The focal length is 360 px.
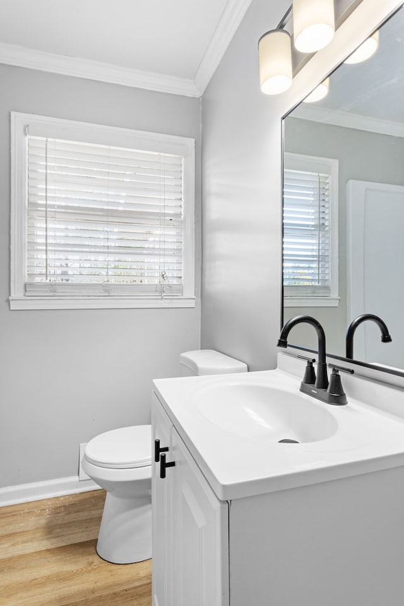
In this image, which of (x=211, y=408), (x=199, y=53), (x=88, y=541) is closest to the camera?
(x=211, y=408)

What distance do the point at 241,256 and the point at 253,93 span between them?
0.73m

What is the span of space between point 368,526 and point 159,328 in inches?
68.9

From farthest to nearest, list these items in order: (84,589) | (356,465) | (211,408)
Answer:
(84,589) > (211,408) > (356,465)

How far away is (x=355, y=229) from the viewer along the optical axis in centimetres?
100

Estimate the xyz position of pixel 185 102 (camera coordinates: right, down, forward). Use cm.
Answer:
(-11, -130, 233)

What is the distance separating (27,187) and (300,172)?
1557 millimetres

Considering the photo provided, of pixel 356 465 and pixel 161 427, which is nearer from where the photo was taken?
pixel 356 465

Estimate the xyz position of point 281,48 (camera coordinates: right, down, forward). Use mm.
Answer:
(273, -871, 1233)

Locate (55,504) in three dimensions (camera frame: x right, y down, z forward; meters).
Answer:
(-0.81, 1.11, 2.00)

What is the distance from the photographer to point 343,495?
2.07ft

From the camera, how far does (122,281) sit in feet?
7.29

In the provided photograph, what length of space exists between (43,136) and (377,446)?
7.28 feet

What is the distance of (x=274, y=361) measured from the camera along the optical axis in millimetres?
1455

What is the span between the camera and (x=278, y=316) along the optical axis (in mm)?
1430

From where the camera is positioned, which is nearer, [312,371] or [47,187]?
[312,371]

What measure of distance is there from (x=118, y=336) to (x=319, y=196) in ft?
4.82

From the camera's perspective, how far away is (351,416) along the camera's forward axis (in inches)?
33.4

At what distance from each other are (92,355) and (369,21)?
194 cm

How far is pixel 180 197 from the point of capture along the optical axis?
236 cm

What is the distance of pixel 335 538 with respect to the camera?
2.05 ft

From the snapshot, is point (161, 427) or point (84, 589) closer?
point (161, 427)

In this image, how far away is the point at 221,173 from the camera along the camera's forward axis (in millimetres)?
2002
